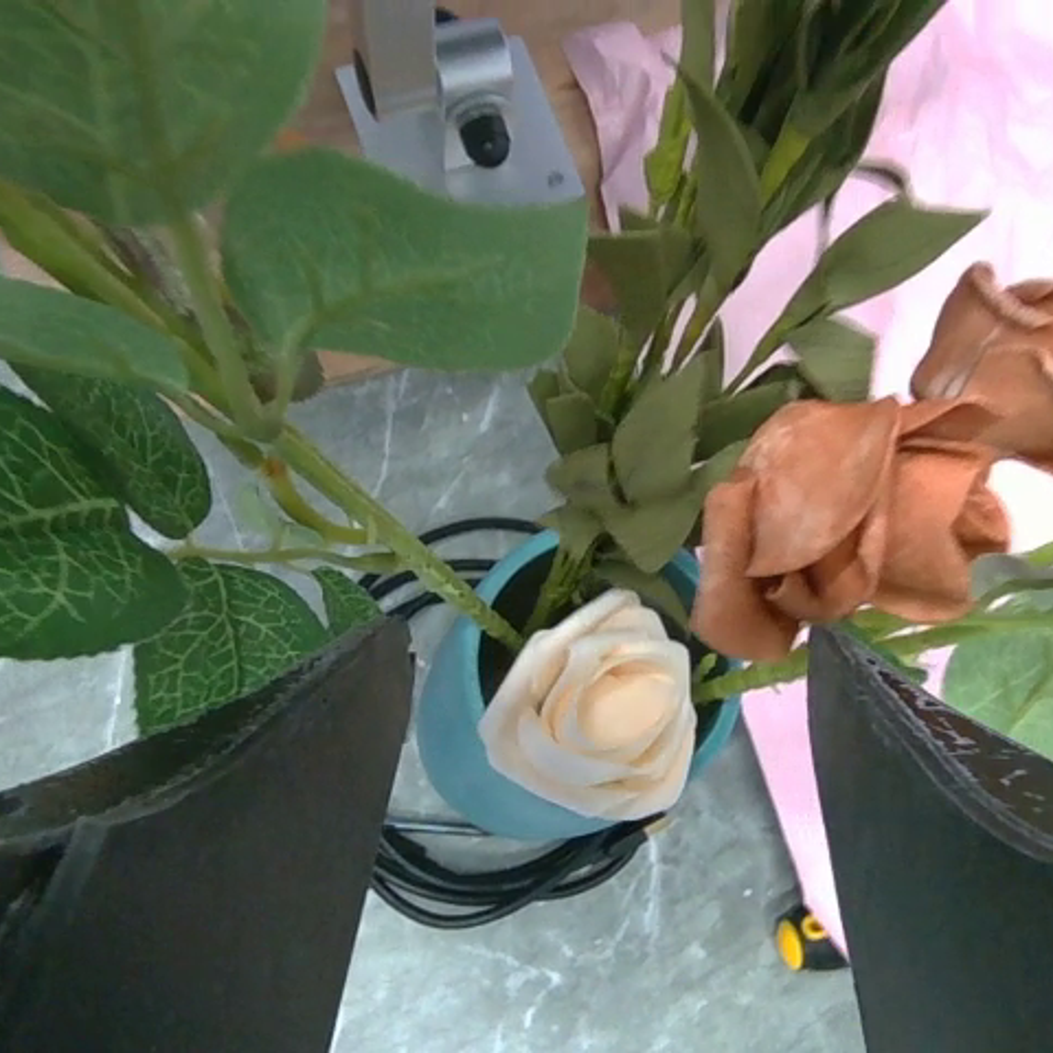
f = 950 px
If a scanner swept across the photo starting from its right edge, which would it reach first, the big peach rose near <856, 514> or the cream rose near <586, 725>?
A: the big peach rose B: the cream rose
A
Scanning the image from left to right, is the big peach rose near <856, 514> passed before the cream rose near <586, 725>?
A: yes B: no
B
